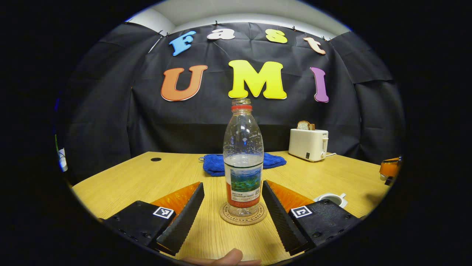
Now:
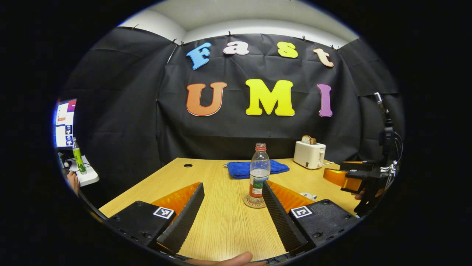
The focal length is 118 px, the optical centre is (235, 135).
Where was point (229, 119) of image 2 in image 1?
[209, 104]
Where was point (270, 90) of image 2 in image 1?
[257, 71]
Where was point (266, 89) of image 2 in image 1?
[252, 70]
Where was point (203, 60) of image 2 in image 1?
[185, 46]
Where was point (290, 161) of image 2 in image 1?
[284, 153]
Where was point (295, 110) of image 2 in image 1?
[286, 92]
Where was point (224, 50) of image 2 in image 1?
[208, 36]
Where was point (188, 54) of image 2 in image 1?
[171, 42]
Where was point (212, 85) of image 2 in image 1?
[191, 69]
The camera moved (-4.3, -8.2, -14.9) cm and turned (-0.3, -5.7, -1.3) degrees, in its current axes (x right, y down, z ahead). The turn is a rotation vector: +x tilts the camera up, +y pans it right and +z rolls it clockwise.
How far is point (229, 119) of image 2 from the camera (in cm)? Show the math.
In image 1: (209, 104)
Lens distortion: too large to triangulate
Depth by eye ≈ 75.5 cm
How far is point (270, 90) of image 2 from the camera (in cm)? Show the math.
In image 1: (257, 71)
Lens distortion: too large to triangulate
Depth by eye ≈ 73.5 cm
